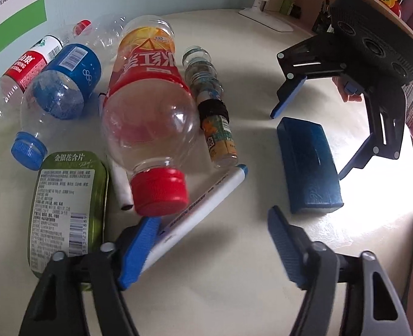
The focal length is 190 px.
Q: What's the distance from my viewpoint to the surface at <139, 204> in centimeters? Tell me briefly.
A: Somewhere near 8.3 cm.
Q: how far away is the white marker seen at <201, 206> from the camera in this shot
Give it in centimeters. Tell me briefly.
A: It's roughly 12.0 cm from the lens.
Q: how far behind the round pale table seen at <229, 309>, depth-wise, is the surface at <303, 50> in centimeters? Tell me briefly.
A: 5.0 cm farther.
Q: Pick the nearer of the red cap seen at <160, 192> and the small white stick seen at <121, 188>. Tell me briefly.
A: The red cap is closest.
